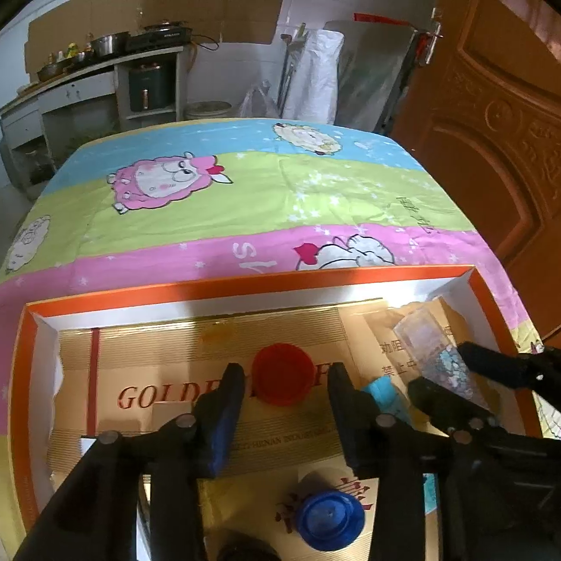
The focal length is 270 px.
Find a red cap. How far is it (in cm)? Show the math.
Pixel: (282, 369)
Edges: (251, 374), (314, 374)
Span in the image = 314 − 251 = 63 px
Actual span ≈ 3.0 cm
Depth = focal length × actual span / span in the image = 270 × 3.0 / 63 = 12.9 cm
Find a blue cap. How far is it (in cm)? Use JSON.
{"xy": [330, 518], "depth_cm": 8.7}
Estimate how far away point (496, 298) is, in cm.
20.3
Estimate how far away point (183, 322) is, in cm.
13.9
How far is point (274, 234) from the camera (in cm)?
19.0
